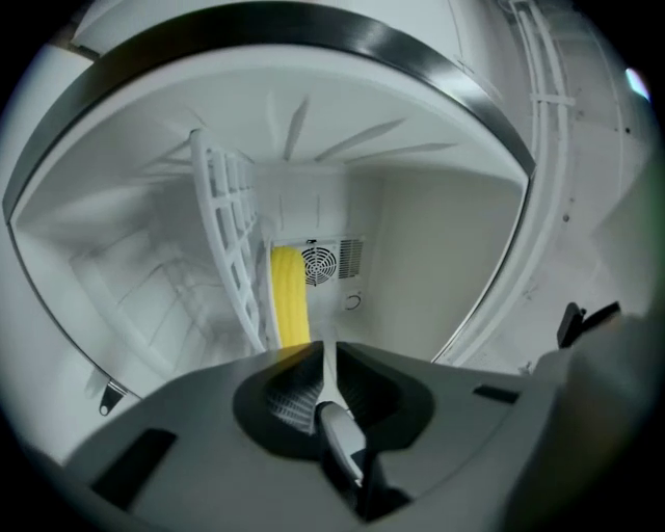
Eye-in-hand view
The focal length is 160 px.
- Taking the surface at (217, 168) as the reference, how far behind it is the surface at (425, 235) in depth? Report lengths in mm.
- roughly 126 millimeters
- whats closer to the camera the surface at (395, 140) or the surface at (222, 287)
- the surface at (395, 140)
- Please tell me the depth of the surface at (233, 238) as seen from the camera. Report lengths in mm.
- roughly 95 millimeters
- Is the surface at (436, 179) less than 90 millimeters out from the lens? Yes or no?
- no
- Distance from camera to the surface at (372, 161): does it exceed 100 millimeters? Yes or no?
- yes
